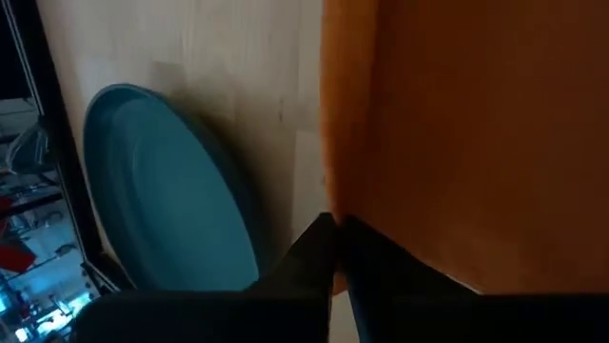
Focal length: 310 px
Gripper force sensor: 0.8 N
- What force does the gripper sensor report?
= 0.8 N
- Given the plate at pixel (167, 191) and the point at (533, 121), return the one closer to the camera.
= point at (533, 121)
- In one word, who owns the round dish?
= Unknown
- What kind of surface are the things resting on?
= They are resting on a light wooden surface.
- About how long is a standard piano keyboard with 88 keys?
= A standard 88-key piano keyboard is about 1.2 metres long.
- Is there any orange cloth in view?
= Yes, there is an orange cloth in view.
